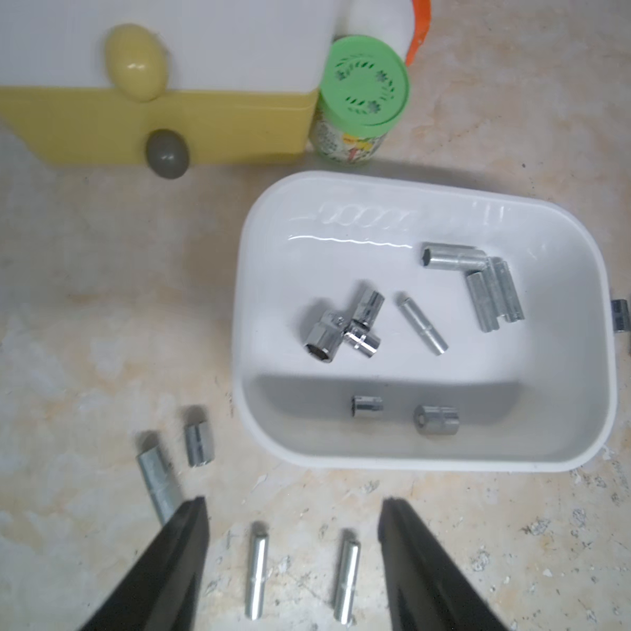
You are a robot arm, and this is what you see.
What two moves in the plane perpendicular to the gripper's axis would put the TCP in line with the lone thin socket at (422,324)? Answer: 9.3 centimetres to the right and 4.1 centimetres down.
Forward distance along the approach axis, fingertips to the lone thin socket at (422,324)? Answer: 17.9 centimetres.
